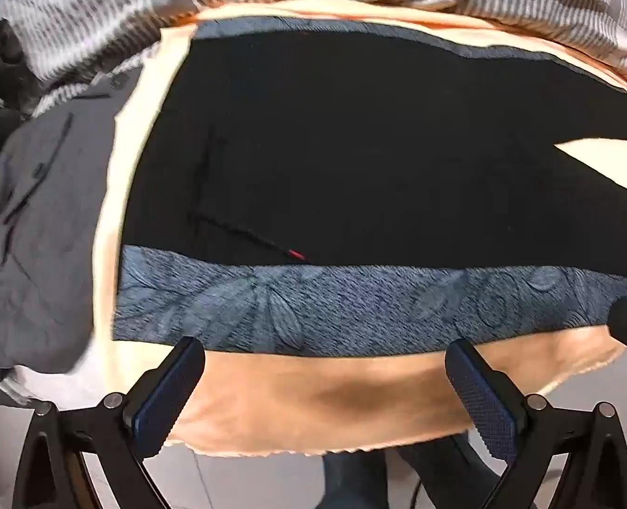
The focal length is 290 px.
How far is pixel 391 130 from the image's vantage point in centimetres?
15.9

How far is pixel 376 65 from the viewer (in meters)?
0.175

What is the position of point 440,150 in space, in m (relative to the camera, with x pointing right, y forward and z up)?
(0.076, 0.153, 0.062)

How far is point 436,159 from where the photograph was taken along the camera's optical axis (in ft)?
0.498

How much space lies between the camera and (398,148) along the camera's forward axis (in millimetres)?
155

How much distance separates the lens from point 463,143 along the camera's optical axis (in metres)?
0.154

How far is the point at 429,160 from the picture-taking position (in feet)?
0.498

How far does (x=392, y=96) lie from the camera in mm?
166

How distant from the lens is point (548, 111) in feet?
0.511

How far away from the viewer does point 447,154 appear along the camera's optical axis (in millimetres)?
152
